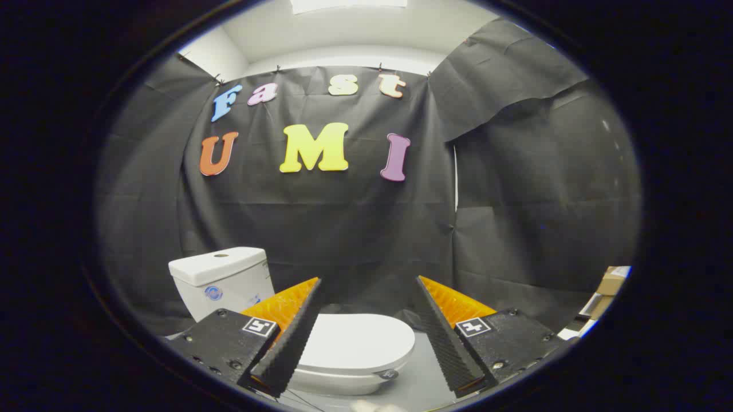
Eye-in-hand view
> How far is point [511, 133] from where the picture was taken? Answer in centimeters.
51.9 cm
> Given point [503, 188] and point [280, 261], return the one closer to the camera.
point [503, 188]
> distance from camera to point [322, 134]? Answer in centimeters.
97.1 cm
